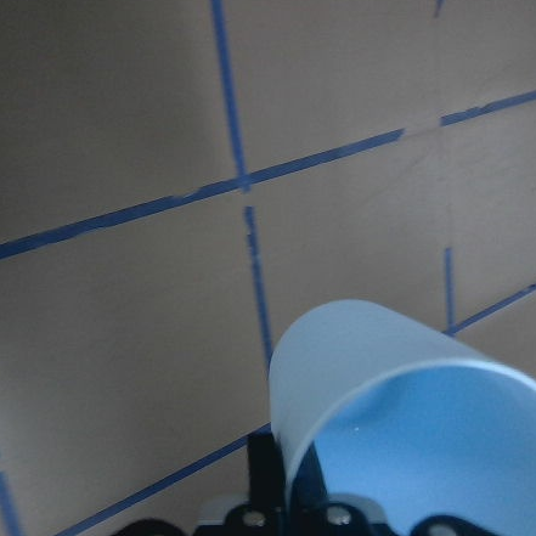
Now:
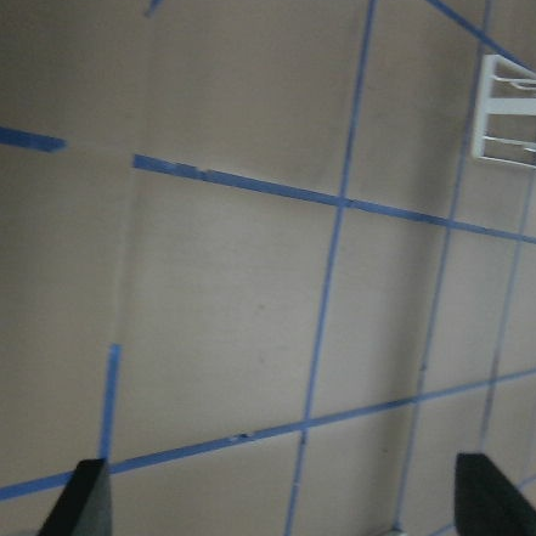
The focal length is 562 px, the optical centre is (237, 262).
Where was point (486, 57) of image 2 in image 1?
out of view
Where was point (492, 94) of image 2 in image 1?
out of view
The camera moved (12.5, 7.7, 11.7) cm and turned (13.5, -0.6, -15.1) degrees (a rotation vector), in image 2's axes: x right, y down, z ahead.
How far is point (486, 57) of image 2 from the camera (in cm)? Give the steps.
In image 1: out of view, so can't triangulate
Depth by eye ≈ 56.1 cm
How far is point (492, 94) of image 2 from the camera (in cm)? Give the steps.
In image 1: out of view, so can't triangulate
Depth by eye ≈ 58.4 cm
